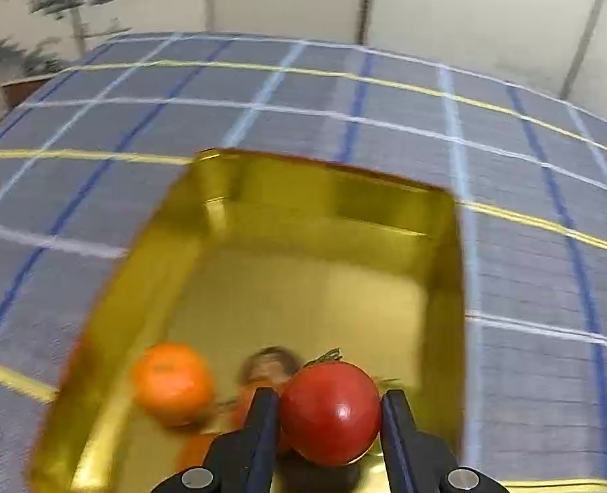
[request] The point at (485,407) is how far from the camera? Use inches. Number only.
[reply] 8.0
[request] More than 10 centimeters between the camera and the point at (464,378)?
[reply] Yes
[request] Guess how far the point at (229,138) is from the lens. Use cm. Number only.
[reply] 37.0
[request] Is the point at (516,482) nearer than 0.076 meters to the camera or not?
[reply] No
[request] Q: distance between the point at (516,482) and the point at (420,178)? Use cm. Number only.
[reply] 25.0
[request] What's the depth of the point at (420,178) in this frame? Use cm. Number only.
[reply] 34.0
